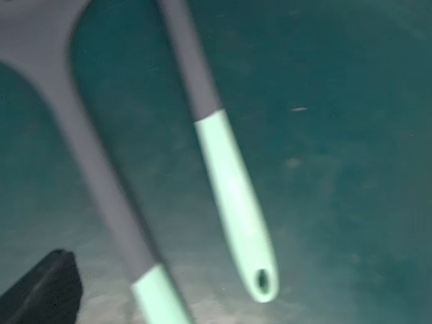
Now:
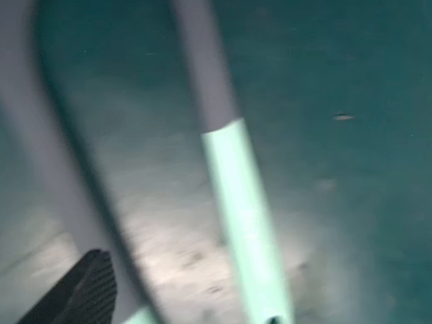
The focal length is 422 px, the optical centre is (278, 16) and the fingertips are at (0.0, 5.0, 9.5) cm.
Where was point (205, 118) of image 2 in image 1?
[196, 110]
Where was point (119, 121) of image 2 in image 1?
[133, 120]
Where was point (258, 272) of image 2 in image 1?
[245, 230]
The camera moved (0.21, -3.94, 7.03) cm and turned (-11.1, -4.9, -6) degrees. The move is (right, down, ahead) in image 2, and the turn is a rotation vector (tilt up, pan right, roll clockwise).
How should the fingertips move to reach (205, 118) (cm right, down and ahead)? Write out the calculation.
Same point in image 1: (196, 110)
Lens distortion: small
Corrected for the turn = (196, 110) rotated by (11.1, 4.9, 6) degrees = (230, 19)
Disparity in y = 19 - 118 = -99 px
Pixels from centre = 19 - 16 = 3 px
Depth = (focal length × move down - pixels from centre × move ahead) / disparity = (422 × (-3.94) - 3 × 7.03) / (-99) = (-1662.68 - 21.09) / (-99) = -1683.77 / (-99) = 17.0 cm
Right of the camera ≈ -2.9 cm
Down from the camera ≈ 3.8 cm
From the fingertips = (right, down, depth) - fingertips = (-2.9, 3.8, 17.0) - (0.0, 5.0, 9.5) = (-2.9, -1.2, 7.5) cm
Between the fingers? no
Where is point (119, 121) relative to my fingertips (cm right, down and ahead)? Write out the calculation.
Same point in image 1: (133, 120)
Lens distortion: small
Corrected for the turn = (133, 120) rotated by (11.1, 4.9, 6) degrees = (170, 22)
Disparity in y = 22 - 121 = -99 px
Pixels from centre = 22 - 16 = 6 px
Depth = (focal length × move down - pixels from centre × move ahead) / disparity = (422 × (-3.94) - 6 × 7.03) / (-99) = (-1662.68 - 42.18) / (-99) = -1704.86 / (-99) = 17.2 cm
Right of the camera ≈ -6.5 cm
Down from the camera ≈ 4.0 cm
From the fingertips = (right, down, depth) - fingertips = (-6.5, 4.0, 17.2) - (0.0, 5.0, 9.5) = (-6.5, -1.0, 7.7) cm
Between the fingers? no
